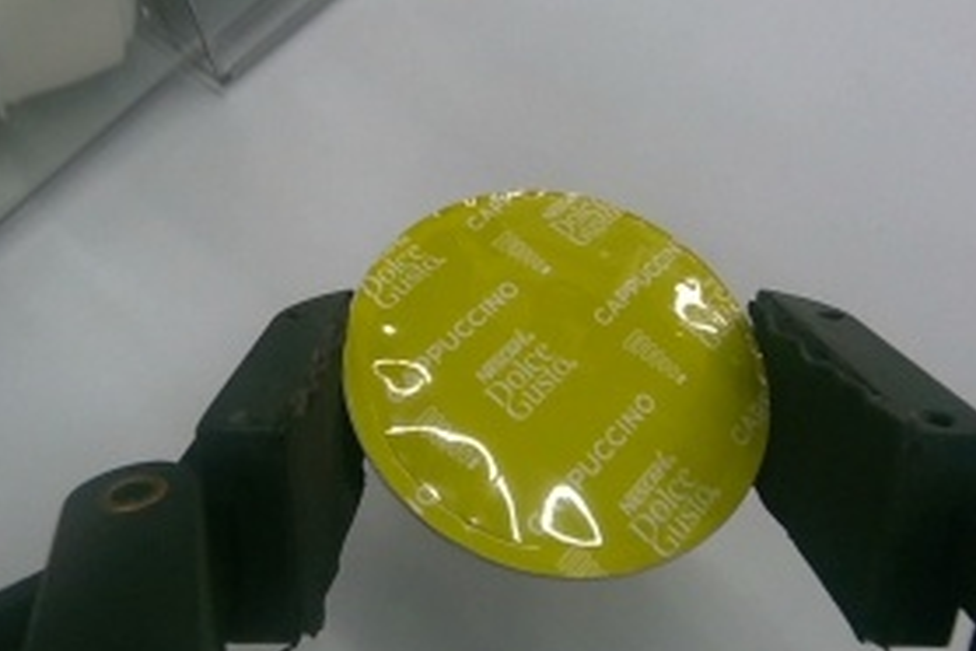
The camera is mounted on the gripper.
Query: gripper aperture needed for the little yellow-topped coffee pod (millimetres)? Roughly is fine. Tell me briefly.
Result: About 50 millimeters, judging by the image.
